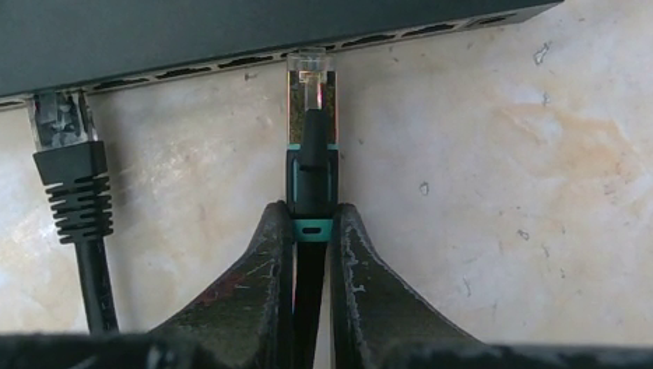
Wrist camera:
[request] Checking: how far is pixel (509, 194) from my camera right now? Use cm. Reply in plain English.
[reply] Roughly 15.7 cm from the viewpoint.
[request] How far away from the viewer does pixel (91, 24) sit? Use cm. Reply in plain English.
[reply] Maybe 12.4 cm.
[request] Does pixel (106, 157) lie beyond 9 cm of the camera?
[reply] yes
